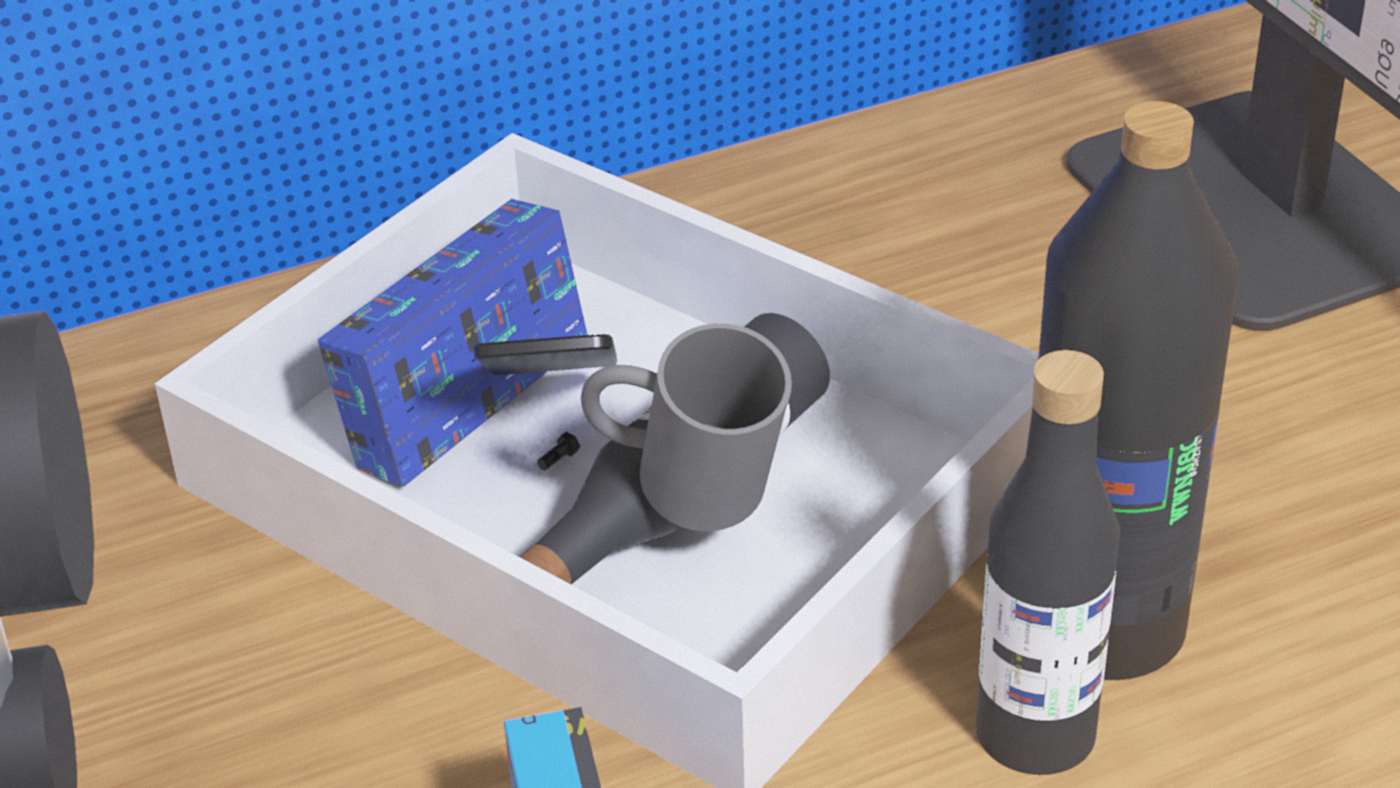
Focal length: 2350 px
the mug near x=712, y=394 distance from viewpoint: 1.24 m
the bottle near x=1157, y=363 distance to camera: 1.07 m
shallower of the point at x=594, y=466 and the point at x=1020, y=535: the point at x=1020, y=535
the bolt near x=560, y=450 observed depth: 1.33 m
